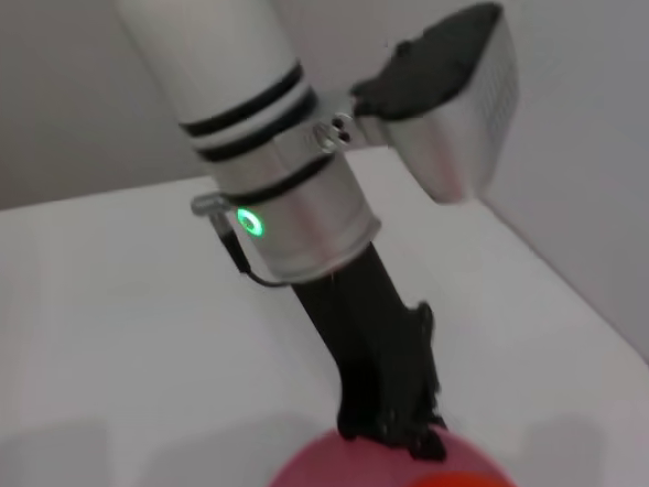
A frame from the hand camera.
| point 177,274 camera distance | 0.61 m |
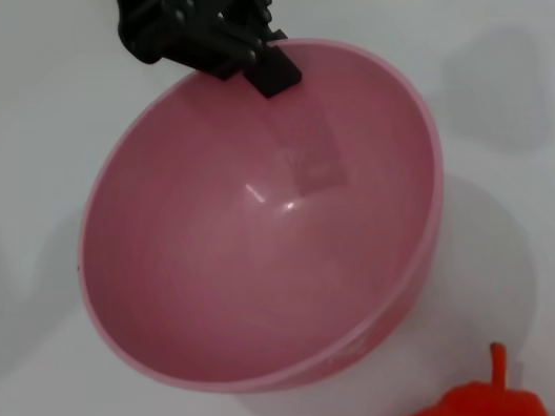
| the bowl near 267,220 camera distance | 0.39 m |
